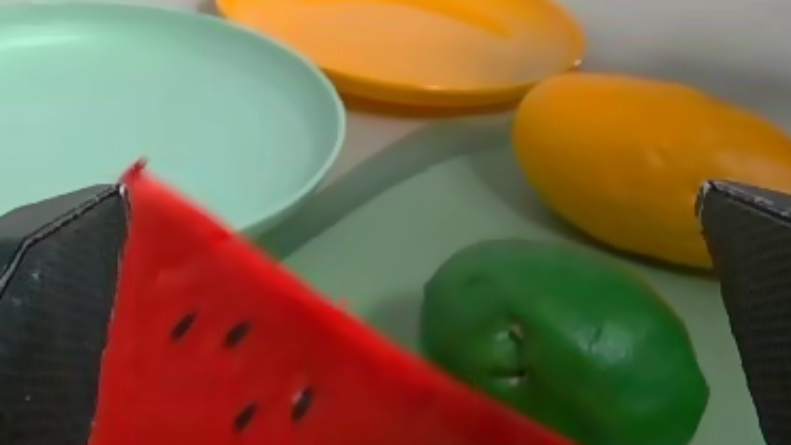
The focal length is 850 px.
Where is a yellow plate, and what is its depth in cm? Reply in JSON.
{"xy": [405, 26], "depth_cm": 46.6}
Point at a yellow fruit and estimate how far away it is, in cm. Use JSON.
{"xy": [618, 150], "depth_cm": 27.9}
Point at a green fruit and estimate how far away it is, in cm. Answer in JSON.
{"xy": [550, 328], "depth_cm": 19.5}
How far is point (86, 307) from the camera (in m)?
0.088
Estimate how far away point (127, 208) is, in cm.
10.3
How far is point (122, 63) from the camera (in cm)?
37.2
